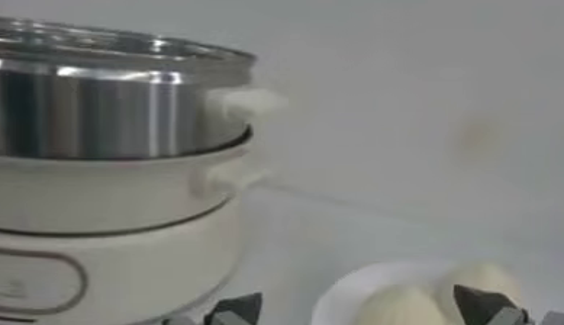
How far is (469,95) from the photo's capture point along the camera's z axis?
0.645 metres

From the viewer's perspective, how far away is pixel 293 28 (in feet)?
2.402

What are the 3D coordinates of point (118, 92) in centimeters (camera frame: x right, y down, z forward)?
(-11.2, -4.8, 34.8)

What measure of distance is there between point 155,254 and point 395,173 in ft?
1.360

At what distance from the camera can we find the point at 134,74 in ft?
1.152

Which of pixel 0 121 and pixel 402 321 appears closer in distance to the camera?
pixel 0 121

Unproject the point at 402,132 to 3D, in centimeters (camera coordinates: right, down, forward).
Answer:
(17.7, -4.3, 68.7)

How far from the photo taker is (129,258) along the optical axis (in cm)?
38.2

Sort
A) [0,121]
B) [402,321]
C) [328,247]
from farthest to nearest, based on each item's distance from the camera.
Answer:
[328,247] > [402,321] > [0,121]

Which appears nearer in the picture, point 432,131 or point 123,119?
point 123,119

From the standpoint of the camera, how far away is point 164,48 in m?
0.584

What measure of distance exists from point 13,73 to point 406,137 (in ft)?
1.650

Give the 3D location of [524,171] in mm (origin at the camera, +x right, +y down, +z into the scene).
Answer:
(343, 13, 640)

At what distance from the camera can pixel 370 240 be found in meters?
0.614

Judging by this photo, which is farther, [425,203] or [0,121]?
[425,203]

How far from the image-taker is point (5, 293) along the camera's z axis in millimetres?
373

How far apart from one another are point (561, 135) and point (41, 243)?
0.616 meters

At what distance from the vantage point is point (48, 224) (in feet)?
1.195

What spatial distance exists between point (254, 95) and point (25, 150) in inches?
6.75

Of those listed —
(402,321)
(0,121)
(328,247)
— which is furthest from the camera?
(328,247)

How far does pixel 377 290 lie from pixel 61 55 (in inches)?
12.85

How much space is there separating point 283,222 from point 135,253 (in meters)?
0.287

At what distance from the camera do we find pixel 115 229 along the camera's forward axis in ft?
1.234
